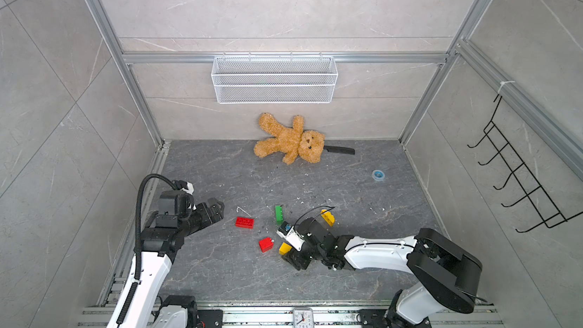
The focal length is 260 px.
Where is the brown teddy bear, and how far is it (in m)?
(294, 141), 1.134 m
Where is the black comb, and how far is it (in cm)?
(341, 150), 119.6 cm
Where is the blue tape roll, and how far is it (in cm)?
(378, 175), 110.3 cm
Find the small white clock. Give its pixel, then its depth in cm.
(303, 319), 74.7 cm
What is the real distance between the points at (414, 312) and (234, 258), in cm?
54.0
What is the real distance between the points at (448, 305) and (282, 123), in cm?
87.0
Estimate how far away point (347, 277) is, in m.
0.84
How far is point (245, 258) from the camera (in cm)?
88.0
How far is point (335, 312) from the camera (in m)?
0.79
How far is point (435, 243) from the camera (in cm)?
48.1
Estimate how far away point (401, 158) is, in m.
1.18
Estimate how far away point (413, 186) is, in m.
1.07
